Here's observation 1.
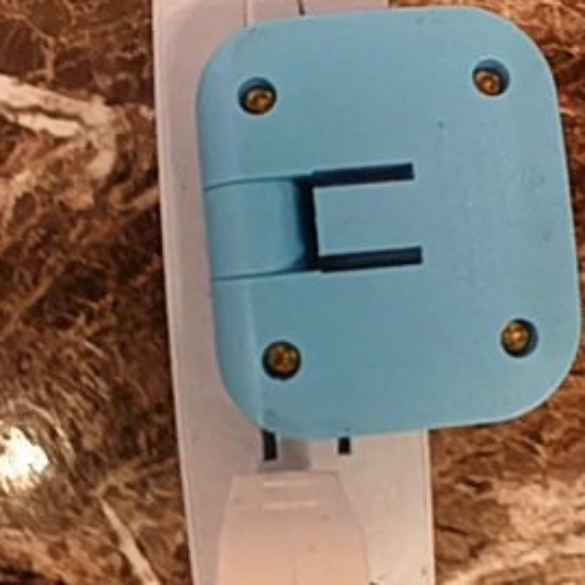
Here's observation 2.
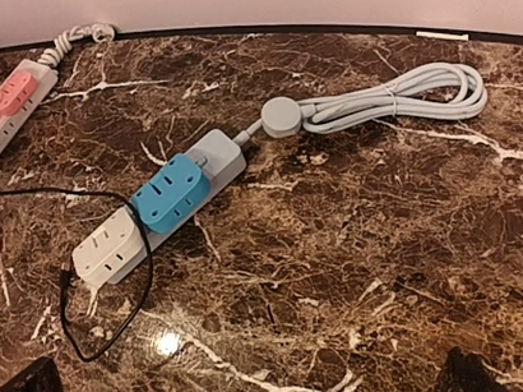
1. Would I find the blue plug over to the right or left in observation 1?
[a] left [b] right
b
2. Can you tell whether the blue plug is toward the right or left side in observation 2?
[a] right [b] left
b
